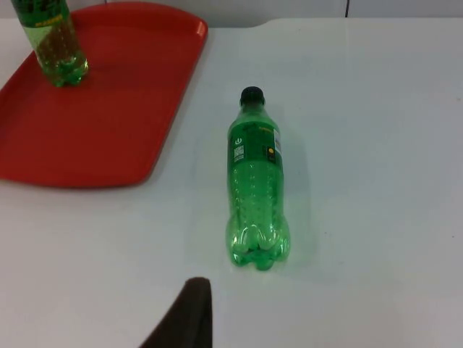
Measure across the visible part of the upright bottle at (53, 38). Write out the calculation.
True span ≈ 5.9 cm
Opposite edges: (32, 47), (74, 30)
Span in the image = √((74 − 32)² + (47 − 30)²) = 45 px
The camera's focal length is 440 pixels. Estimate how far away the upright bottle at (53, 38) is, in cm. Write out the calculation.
Distance from the camera = focal length × true span / span in the image = 440 × 5.9 / 45 = 57.7 cm
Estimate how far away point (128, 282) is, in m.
0.44
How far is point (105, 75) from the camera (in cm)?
65.6
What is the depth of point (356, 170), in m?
0.51
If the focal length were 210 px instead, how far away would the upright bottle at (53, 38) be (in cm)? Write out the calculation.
Distance from the camera = focal length × true span / span in the image = 210 × 5.9 / 45 = 27.5 cm
